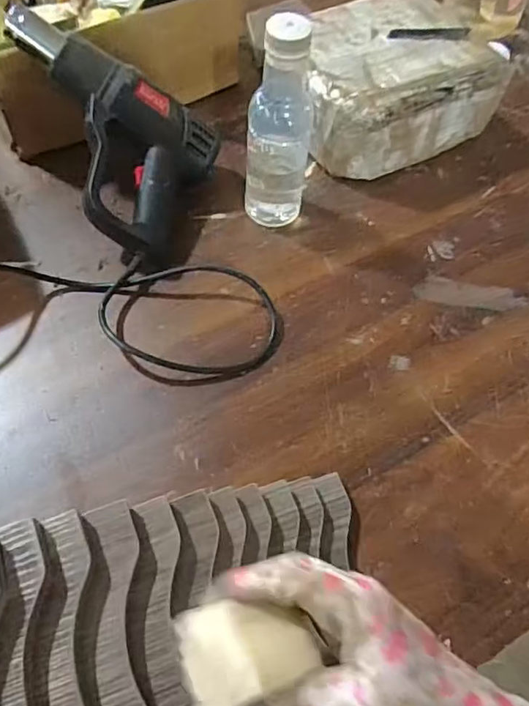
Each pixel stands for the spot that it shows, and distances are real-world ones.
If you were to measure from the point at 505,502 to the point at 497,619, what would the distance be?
0.335 feet

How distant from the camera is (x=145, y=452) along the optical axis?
1.616ft

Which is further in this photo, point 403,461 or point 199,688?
point 403,461

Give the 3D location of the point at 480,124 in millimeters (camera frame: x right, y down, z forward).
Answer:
(274, -289, 717)

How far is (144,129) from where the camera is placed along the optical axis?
23.01 inches

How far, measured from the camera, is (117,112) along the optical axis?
57.5 centimetres

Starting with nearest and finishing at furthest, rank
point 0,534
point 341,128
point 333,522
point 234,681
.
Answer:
point 234,681
point 0,534
point 333,522
point 341,128

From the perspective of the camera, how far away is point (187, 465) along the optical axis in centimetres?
48.9

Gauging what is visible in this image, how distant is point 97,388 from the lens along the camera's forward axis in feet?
1.717

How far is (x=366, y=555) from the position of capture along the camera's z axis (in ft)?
1.509

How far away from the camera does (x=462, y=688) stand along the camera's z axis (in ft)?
0.886

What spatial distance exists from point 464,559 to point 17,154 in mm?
653

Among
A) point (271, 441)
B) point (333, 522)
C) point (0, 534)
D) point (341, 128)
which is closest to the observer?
point (0, 534)

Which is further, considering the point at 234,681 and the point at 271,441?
the point at 271,441

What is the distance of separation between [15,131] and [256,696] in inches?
24.48

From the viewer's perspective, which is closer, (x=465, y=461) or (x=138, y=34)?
(x=465, y=461)

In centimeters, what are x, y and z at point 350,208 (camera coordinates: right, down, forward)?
(10.3, -17.3, 66.9)

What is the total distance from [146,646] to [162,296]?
35.6 cm

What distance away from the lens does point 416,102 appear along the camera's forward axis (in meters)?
0.614

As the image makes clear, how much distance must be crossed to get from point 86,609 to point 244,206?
0.474 m

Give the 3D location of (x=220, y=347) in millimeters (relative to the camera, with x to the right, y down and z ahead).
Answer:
(-45, -5, 558)

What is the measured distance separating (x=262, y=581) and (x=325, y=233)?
45.0 centimetres

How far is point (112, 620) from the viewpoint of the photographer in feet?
1.042
